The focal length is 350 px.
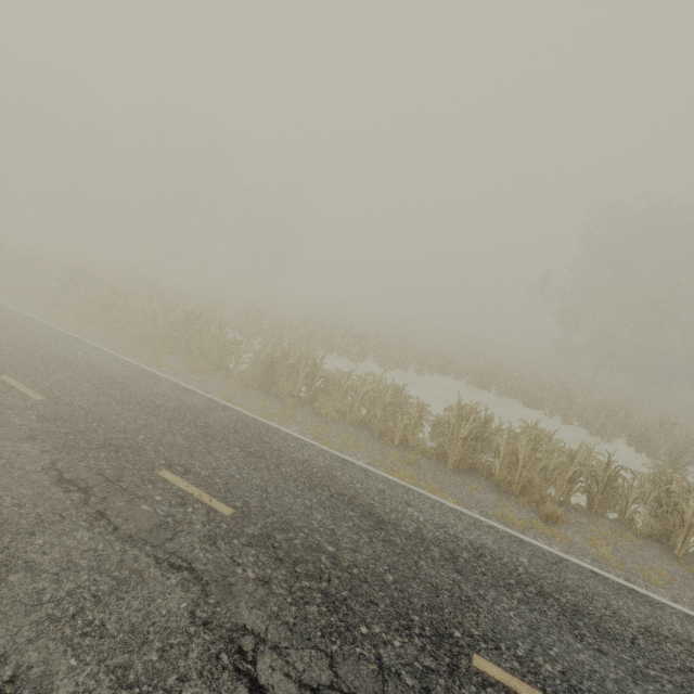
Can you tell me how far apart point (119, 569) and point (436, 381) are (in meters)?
21.3

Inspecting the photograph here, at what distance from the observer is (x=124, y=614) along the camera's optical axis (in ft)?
13.4

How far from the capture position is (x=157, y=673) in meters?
3.60

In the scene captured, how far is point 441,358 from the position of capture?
24.2 metres

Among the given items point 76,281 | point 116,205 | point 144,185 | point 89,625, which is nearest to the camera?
point 89,625

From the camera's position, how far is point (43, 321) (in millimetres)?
14273

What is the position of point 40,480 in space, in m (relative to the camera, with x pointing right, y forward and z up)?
(-5.06, 5.73, -2.21)

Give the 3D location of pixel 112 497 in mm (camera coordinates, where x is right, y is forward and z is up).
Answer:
(-3882, 5738, -2484)

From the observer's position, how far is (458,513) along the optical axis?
7.75 m

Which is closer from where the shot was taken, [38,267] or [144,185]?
[38,267]

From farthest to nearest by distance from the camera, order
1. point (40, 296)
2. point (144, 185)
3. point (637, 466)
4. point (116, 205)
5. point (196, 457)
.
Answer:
point (144, 185)
point (116, 205)
point (40, 296)
point (637, 466)
point (196, 457)

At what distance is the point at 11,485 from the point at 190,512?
110 inches

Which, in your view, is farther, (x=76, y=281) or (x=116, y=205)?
(x=116, y=205)

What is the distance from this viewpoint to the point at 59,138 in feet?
111

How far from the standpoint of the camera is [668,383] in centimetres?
3033

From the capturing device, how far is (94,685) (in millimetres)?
3402

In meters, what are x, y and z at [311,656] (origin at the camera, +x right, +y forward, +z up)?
(-0.41, 4.07, -3.63)

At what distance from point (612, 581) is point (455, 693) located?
474cm

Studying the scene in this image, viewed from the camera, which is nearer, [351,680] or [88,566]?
[351,680]

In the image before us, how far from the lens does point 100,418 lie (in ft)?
26.1

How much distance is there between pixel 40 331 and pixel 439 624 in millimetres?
15649
